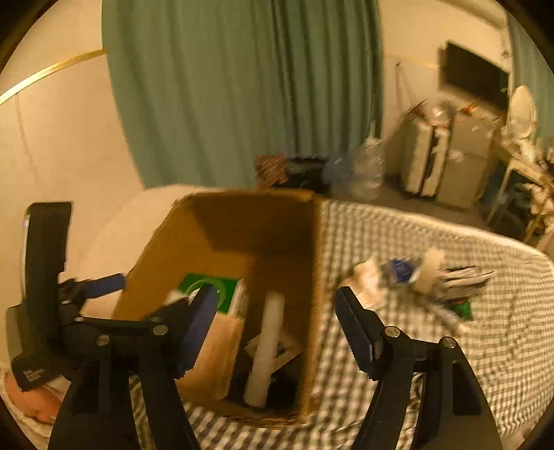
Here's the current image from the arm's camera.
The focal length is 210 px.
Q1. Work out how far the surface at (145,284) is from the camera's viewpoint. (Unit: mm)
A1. 240 mm

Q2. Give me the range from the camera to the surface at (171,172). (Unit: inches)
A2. 30.7 in

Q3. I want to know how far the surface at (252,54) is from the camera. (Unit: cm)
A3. 108.6 cm

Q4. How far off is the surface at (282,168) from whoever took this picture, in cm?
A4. 165.4 cm

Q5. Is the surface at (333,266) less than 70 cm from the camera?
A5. Yep

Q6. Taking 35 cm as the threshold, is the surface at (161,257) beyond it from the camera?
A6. Nope

